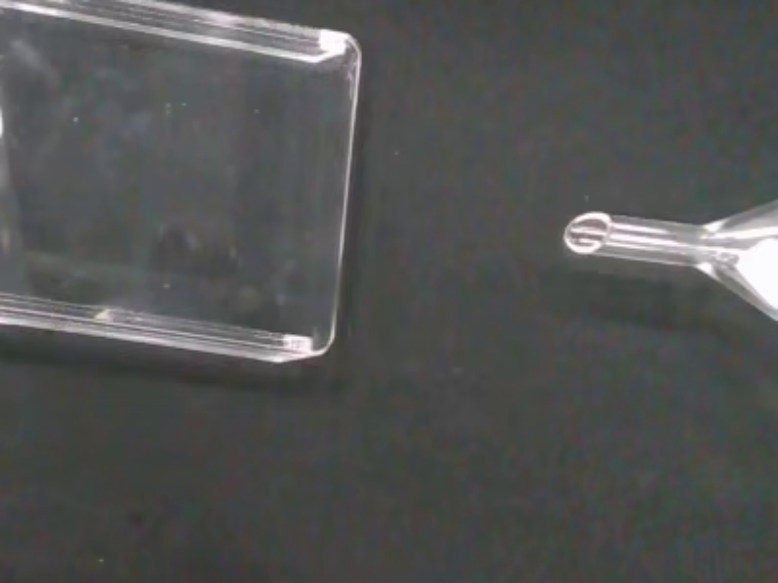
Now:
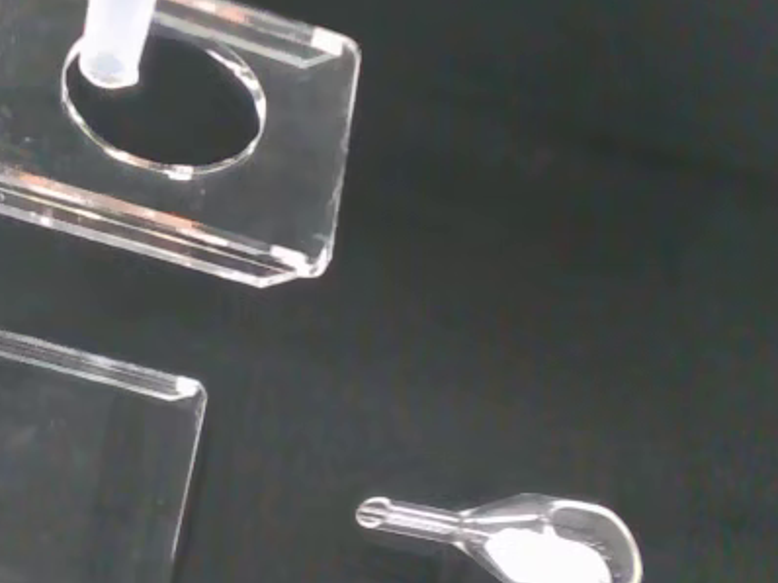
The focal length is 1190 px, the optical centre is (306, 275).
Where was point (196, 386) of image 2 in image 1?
[345, 41]
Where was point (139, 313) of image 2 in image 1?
out of view
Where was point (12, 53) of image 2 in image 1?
out of view
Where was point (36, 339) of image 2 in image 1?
out of view
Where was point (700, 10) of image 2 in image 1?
out of view
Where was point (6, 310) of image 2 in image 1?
out of view
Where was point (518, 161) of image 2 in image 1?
out of view
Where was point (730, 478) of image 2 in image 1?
out of view
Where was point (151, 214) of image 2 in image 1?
out of view
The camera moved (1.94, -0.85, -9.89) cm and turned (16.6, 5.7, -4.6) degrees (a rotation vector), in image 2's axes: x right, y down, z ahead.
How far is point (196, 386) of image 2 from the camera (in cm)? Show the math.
Match in image 1: (345, 41)
Lens distortion: small
With the camera's turn undone = (345, 41) rotated by (-16.6, -5.7, 4.6) degrees = (231, 388)
Disparity in x = 231 - 196 = 35 px
Pixels from centre = 231 - 306 = -75 px
Depth = (focal length * move right - pixels from centre * move ahead) / disparity = (1190 * 1.94 - (-75) * (-9.89)) / 35 = (2308.6 - 741.75) / 35 = 1566.85 / 35 = 44.8 cm
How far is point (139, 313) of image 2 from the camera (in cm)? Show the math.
Match in image 1: out of view, so can't triangulate
Depth ≈ 45.6 cm
